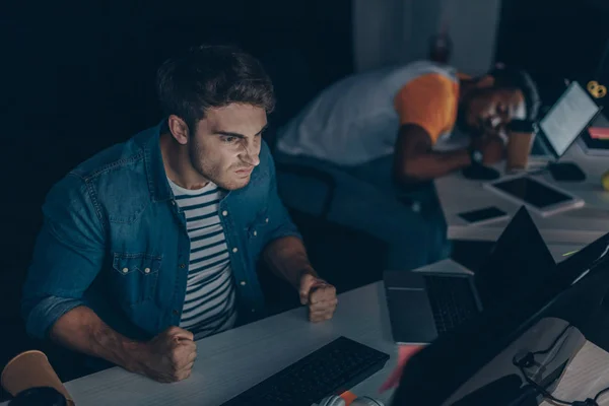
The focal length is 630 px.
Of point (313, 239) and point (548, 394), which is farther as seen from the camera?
point (313, 239)

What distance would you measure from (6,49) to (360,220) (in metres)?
1.96

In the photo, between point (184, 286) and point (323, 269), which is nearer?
point (184, 286)

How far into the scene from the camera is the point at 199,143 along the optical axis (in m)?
1.52

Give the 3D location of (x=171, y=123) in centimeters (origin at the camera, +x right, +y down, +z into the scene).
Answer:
(-33, -19, 153)

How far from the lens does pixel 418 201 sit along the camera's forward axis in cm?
279

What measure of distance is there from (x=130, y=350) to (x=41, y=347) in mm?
935

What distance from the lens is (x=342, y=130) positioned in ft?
8.86

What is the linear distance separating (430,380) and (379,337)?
620 mm

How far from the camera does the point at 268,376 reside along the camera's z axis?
134 cm

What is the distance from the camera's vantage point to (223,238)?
169 centimetres

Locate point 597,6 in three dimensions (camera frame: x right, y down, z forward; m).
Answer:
(1.59, -1.07, 3.41)

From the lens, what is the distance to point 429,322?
4.92 feet

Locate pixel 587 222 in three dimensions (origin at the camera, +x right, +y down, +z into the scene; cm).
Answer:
(91, 6, 203)

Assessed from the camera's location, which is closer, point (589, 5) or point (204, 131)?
point (204, 131)

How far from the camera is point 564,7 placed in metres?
3.53

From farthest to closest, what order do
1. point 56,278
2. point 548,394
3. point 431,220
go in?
point 431,220, point 56,278, point 548,394

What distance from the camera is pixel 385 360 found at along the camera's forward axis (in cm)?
136

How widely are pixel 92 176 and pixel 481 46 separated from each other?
354 centimetres

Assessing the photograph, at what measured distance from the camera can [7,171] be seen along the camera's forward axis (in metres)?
3.39

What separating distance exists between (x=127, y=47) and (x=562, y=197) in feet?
7.56

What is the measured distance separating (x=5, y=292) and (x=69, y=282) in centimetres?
169

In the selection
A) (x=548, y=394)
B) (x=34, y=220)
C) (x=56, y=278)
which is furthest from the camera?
(x=34, y=220)
